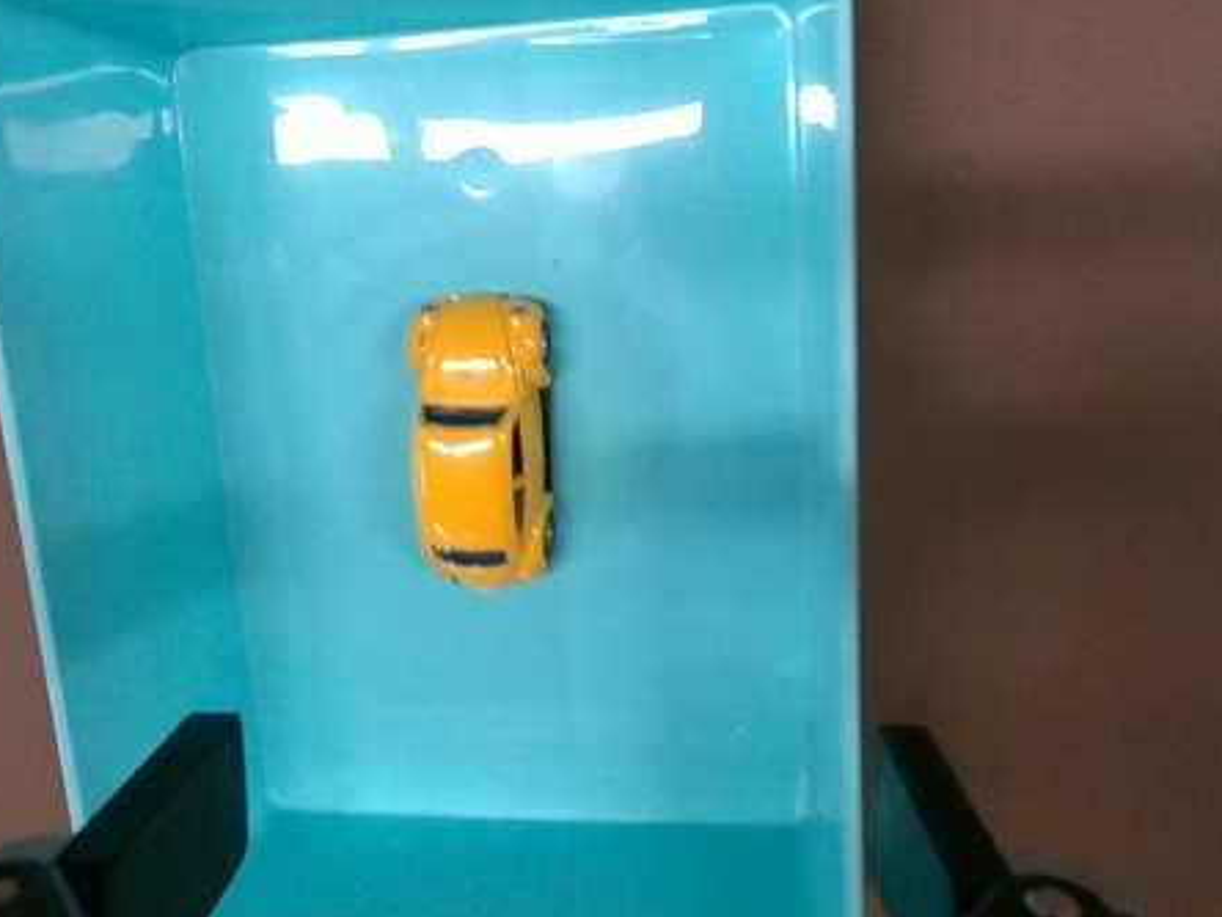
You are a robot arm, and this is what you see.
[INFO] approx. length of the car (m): 0.104
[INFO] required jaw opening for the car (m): 0.047
